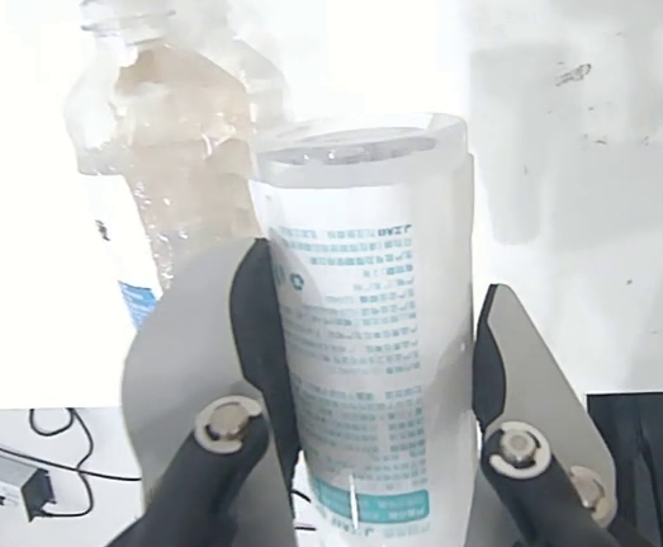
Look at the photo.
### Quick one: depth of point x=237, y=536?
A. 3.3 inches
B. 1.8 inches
A. 3.3 inches

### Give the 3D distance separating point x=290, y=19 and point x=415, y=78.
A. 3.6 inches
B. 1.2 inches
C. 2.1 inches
C. 2.1 inches

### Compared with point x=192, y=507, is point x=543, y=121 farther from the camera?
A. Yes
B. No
A. Yes

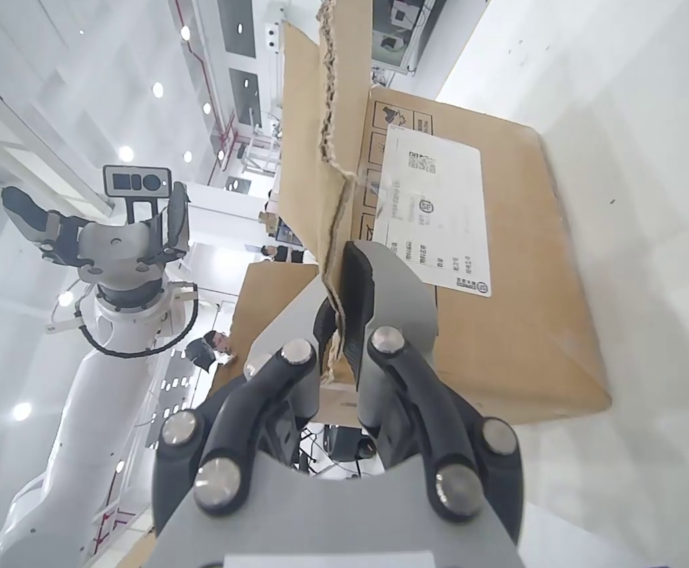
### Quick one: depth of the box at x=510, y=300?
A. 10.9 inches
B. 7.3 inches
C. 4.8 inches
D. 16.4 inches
B. 7.3 inches

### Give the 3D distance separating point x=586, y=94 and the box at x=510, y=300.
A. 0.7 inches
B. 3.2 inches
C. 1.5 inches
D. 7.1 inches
D. 7.1 inches

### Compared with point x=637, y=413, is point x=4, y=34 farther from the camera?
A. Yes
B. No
A. Yes

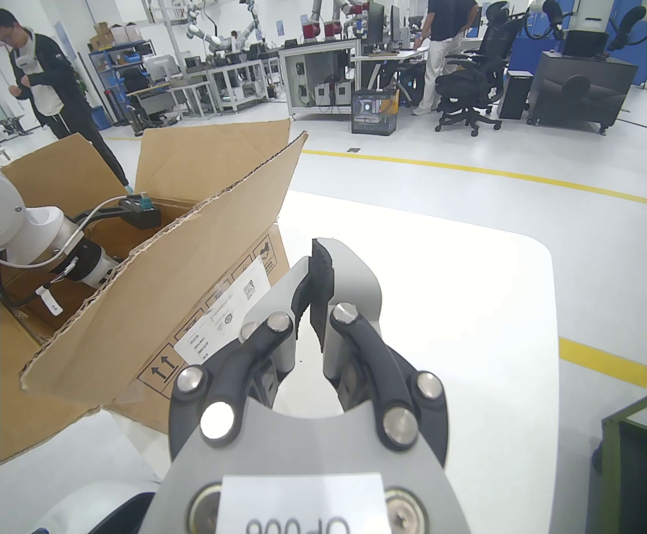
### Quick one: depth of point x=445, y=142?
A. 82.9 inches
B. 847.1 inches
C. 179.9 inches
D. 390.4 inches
A. 82.9 inches

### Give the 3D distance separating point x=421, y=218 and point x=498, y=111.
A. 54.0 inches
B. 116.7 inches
B. 116.7 inches

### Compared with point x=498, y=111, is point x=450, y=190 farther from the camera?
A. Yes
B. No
B. No

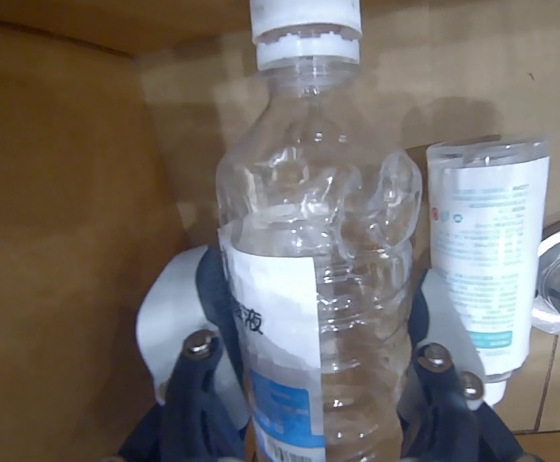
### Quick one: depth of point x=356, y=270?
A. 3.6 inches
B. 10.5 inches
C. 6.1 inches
A. 3.6 inches

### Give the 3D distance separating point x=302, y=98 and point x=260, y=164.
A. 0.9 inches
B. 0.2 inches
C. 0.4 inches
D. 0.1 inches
A. 0.9 inches

